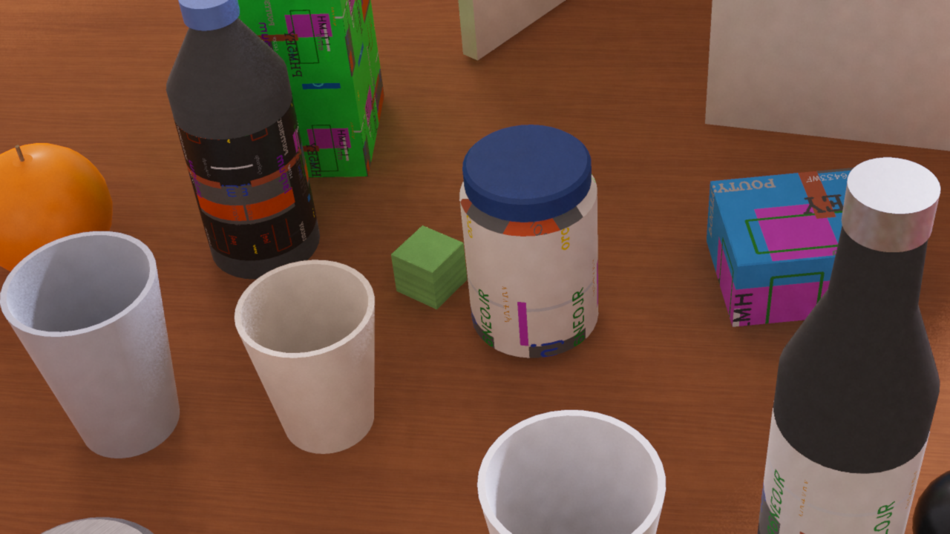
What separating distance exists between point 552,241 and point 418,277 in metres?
0.114

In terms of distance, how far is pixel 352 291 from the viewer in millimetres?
651

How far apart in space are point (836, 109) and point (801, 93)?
0.96 inches

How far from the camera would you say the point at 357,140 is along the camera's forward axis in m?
0.816

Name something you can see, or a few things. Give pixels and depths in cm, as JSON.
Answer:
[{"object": "bottle", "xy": [241, 143], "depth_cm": 70.4}]

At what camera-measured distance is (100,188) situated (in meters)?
0.764

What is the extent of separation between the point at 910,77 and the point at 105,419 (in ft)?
1.666

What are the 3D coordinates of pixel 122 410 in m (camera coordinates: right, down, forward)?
(-0.176, 0.072, 0.645)

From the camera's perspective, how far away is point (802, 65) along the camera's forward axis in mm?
803

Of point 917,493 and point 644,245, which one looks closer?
point 917,493

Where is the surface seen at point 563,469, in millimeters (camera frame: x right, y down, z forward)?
(39, 88, 562)

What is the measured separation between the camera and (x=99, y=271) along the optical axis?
26.12 inches

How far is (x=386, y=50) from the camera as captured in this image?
0.946 meters

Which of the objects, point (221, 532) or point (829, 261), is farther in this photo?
point (829, 261)

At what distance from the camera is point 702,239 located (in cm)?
76.8

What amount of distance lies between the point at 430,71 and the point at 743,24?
0.234m

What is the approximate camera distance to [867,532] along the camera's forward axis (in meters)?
0.516

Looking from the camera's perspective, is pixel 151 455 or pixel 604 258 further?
pixel 604 258
